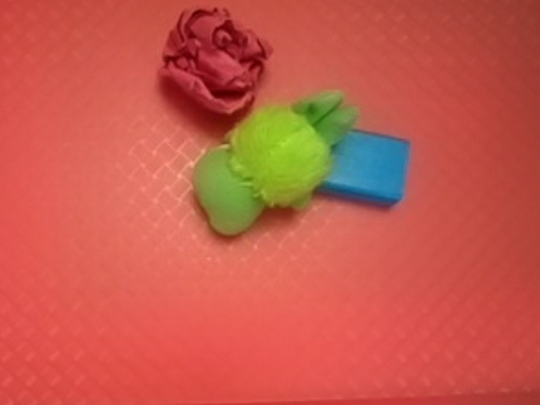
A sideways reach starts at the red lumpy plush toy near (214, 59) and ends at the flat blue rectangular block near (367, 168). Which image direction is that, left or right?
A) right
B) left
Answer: A)
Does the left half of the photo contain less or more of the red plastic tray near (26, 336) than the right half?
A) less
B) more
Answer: B)
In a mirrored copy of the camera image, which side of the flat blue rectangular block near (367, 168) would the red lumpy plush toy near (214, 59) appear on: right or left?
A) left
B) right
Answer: B)
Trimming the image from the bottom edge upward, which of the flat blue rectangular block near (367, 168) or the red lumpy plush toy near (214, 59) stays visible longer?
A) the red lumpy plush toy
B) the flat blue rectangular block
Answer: A)
